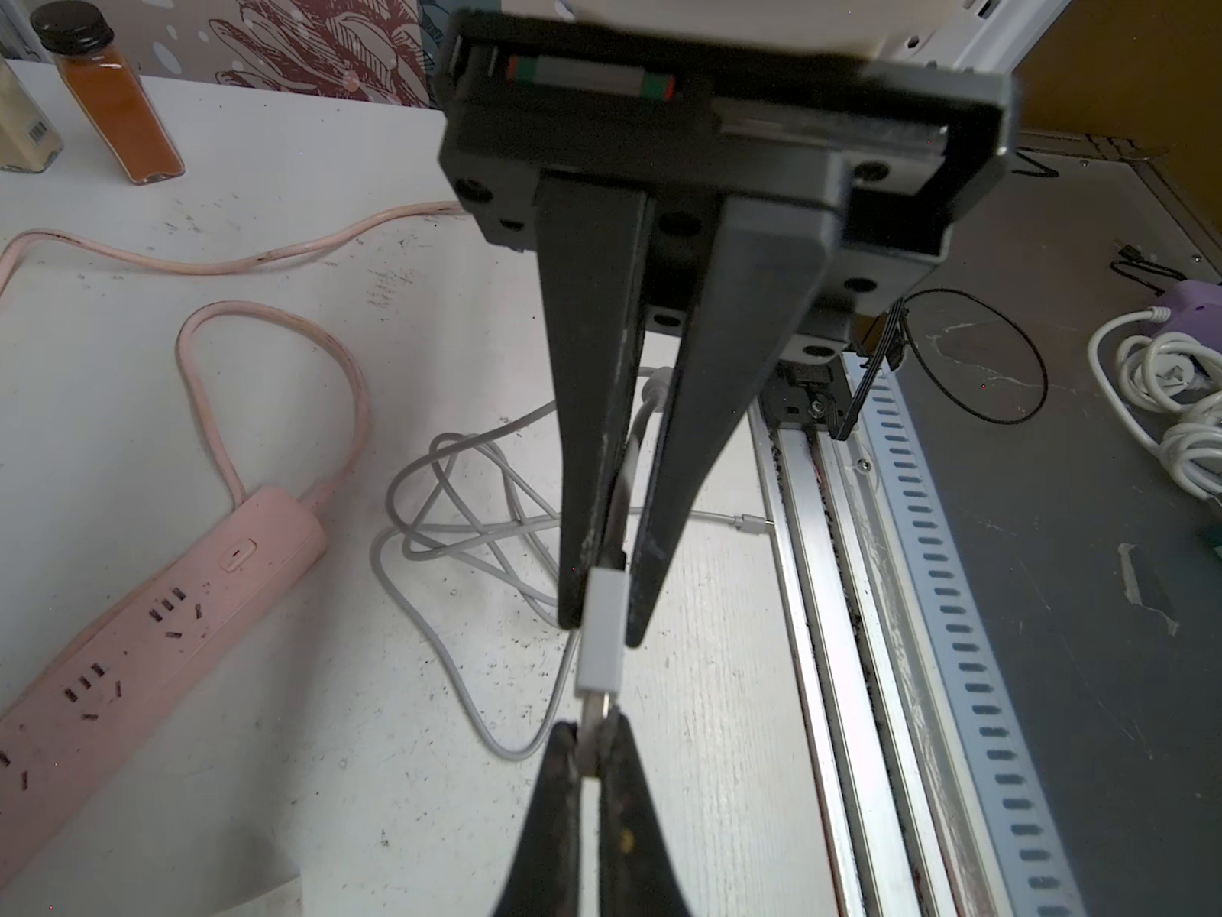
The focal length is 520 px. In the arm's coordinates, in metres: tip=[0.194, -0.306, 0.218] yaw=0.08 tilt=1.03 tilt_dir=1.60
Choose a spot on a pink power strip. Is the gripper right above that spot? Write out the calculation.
Pink power strip: at (14, 791)
Going straight down, the gripper lands at: (549, 772)
Gap right in the image ≈ -0.231 m
Gap up in the image ≈ -0.007 m
Image right, in the arm's axes = (cos(yaw), sin(yaw)) = (cos(0.08), sin(0.08)) = (0.997, 0.080)
Image up, in the arm's axes = (-sin(yaw), cos(yaw)) = (-0.080, 0.997)
Move = gap right × image right + gap up × image up = -0.231 × (0.997, 0.080) + (-0.007) × (-0.080, 0.997) = (-0.230, -0.025) m
New position = tip + move = (0.194, -0.306) + (-0.230, -0.025) = (-0.036, -0.331) m
Distance to move = √((-0.230)² + (-0.025)²) = 0.231 m
Lined up (within 0.02 m)? 0.231 ≥ 0.02, so no
